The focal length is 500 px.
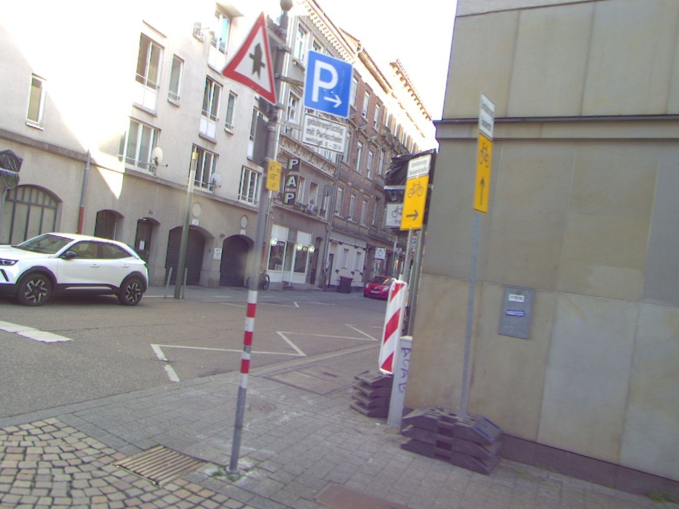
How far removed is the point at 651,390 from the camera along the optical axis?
409 centimetres

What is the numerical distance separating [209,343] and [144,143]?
10.7 metres

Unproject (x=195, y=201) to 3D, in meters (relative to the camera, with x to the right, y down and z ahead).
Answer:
(-5.60, -1.96, 19.15)

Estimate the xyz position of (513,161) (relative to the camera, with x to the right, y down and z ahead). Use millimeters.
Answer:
(1578, -815, 4678)

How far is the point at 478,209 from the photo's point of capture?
4.59 m

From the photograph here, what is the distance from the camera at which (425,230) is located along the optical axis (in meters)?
5.96

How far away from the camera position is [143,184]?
16530 millimetres

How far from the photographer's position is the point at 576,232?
173 inches

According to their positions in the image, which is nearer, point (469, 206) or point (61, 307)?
point (469, 206)

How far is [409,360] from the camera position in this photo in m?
5.26

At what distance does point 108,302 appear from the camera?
12361 millimetres

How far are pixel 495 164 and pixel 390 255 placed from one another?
40.0 metres

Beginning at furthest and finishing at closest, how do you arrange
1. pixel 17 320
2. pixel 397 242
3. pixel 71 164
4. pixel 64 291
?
pixel 397 242, pixel 71 164, pixel 64 291, pixel 17 320

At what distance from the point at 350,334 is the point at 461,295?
8.24 meters

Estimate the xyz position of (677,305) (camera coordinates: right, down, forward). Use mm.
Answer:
(2647, 390, 4063)

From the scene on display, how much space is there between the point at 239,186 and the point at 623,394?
19222 mm

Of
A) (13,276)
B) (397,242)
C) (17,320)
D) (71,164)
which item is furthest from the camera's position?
(397,242)

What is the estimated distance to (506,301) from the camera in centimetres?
459

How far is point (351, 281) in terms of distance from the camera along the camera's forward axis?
33.4 m

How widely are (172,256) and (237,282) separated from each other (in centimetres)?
484

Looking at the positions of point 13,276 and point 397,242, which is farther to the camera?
point 397,242

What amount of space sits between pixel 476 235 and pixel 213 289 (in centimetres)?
1668

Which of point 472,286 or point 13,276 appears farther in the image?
point 13,276
